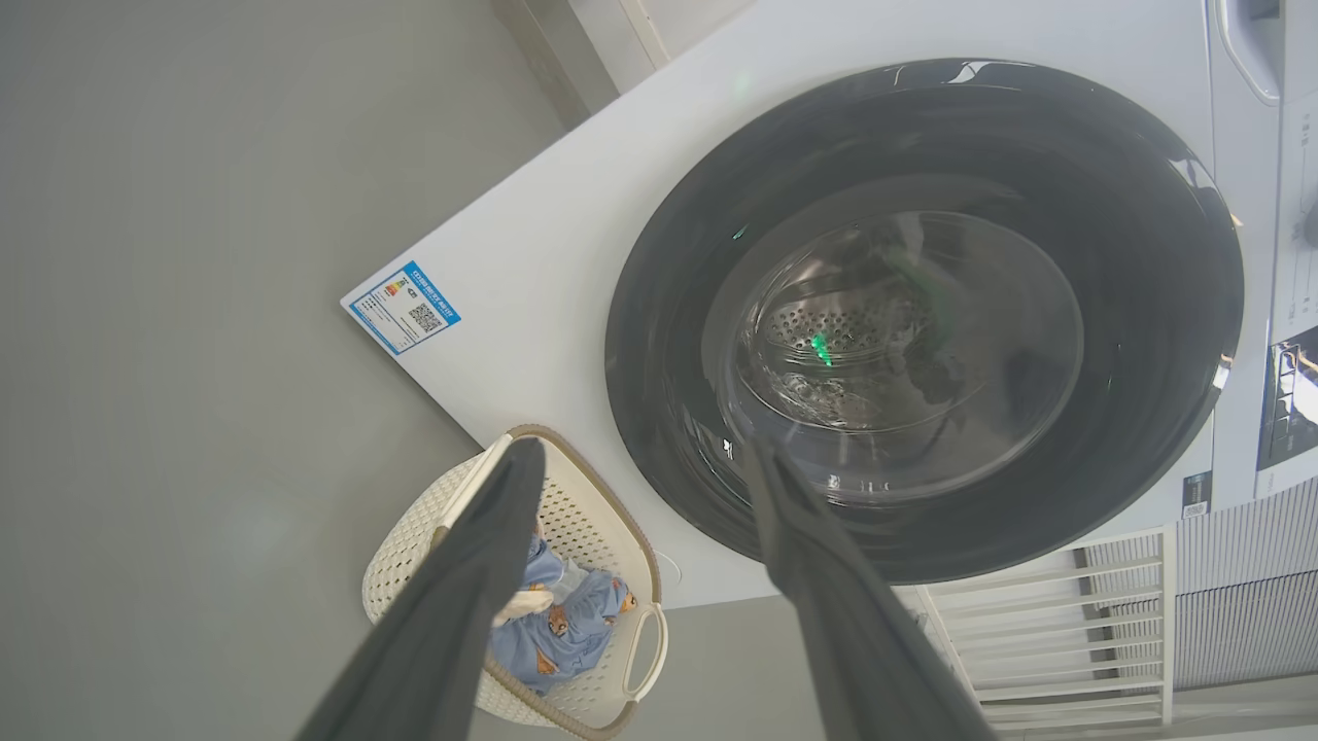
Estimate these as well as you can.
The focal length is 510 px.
Is the blue label sticker at (405, 310) narrow enough to be grasped by fingers that can open only to 1 in?
A) Yes
B) No
B
Given the basket at (588, 526), is the blue label sticker at (405, 310) down or up from it in the picture?
A) down
B) up
B
